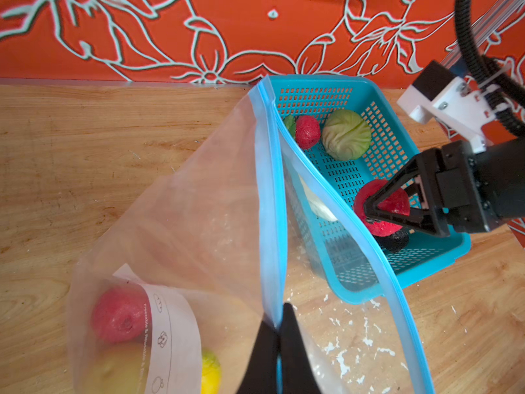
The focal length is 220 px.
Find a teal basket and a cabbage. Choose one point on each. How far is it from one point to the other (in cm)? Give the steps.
Teal basket: at (307, 95), depth: about 43.3 cm
Cabbage: at (347, 137), depth: about 41.5 cm
Offset in the image plane: about 10.8 cm
Depth offset = 43.3 - 41.5 = 1.8 cm
Distance = sqrt(offset in the image plane^2 + depth offset^2) = sqrt(10.8^2 + 1.8^2) = 10.9 cm
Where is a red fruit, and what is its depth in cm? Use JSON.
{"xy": [395, 204], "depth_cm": 24.0}
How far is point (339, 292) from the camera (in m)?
0.25
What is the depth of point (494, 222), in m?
0.17
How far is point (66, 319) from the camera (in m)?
0.26
